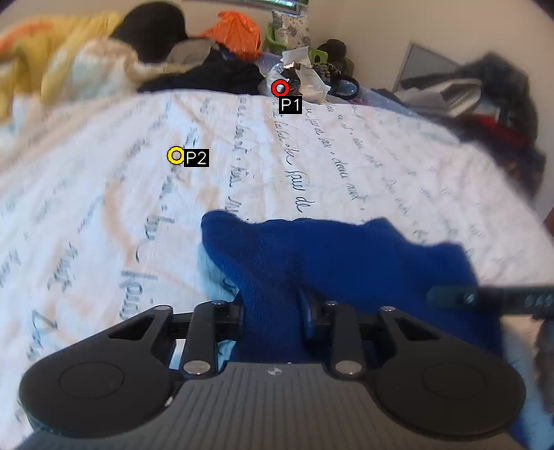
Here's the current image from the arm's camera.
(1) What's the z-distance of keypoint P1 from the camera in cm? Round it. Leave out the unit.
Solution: 58
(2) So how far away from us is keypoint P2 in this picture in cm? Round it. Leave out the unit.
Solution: 27
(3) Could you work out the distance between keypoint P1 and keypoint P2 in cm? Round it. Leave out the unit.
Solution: 43
